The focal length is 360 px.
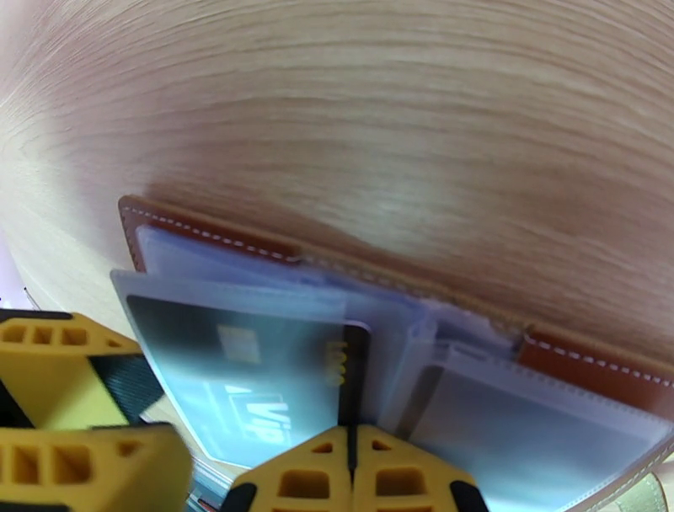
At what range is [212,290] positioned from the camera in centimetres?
6.4

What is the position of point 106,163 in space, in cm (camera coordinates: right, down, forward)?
(-7.3, -3.1, 8.5)

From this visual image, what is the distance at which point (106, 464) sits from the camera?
46 mm

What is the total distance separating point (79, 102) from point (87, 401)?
0.307ft

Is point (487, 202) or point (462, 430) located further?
point (462, 430)

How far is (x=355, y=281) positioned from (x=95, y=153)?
92 mm

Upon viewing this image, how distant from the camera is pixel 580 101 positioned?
3.5cm

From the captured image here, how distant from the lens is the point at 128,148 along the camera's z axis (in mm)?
77

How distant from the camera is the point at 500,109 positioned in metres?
0.041

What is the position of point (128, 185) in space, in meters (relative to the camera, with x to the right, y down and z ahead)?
(-0.063, -0.022, 0.085)

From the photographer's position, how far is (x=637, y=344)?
0.154ft

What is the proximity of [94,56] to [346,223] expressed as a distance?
88 millimetres

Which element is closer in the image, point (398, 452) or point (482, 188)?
point (482, 188)

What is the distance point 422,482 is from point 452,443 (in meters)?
0.015

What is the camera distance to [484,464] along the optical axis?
75mm

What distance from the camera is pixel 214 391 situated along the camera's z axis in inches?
3.26

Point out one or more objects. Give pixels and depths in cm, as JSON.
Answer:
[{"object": "dark grey credit card", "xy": [244, 370], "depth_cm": 7.6}]

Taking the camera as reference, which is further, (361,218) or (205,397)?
(205,397)
